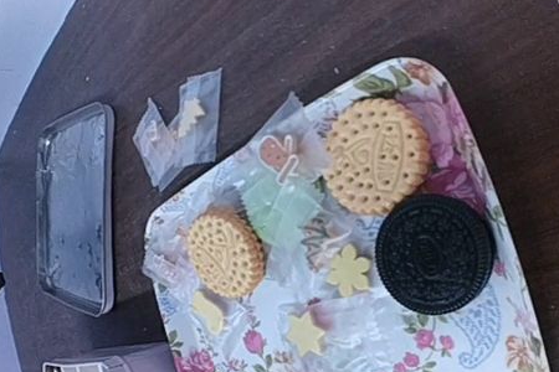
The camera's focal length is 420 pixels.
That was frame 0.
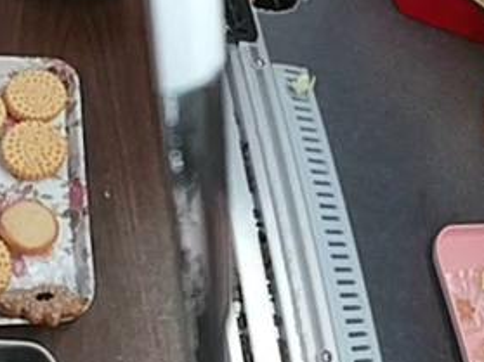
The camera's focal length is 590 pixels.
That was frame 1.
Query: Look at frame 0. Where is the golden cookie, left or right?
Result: Right.
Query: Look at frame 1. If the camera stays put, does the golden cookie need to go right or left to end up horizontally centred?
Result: Right.
